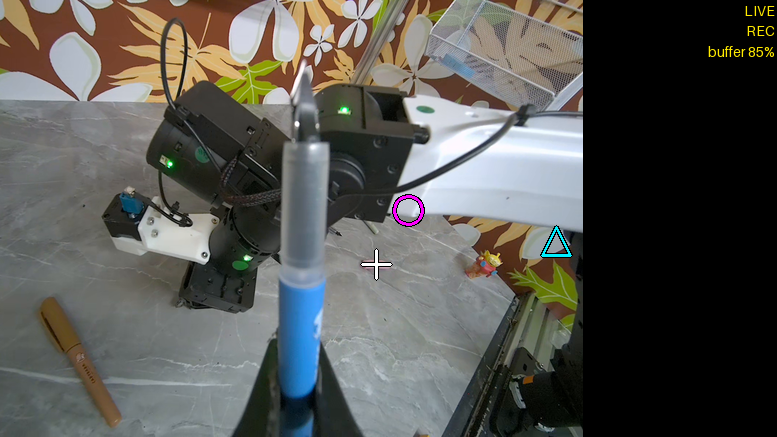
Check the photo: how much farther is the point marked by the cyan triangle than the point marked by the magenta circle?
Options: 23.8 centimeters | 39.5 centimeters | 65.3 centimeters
39.5 centimeters

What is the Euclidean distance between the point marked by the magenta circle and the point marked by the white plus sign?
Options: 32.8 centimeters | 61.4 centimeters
32.8 centimeters

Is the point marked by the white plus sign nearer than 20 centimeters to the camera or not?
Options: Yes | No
No

